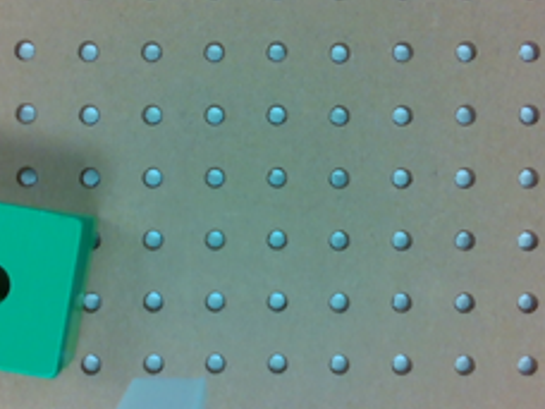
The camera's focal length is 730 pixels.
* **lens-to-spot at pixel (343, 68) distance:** 29.9 cm.
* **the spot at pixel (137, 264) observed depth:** 29.6 cm.
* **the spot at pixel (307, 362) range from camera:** 30.0 cm.
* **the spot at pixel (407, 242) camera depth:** 30.2 cm.
